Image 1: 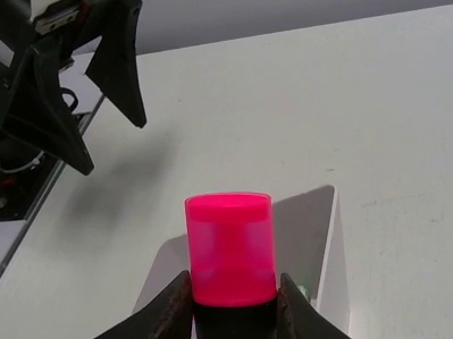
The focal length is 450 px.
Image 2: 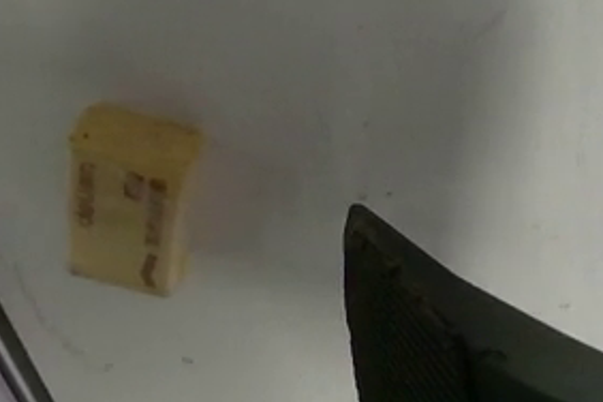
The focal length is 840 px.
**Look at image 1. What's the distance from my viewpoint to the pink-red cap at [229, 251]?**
approx. 13.1 centimetres

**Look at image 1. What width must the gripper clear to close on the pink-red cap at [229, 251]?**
approx. 2.6 centimetres

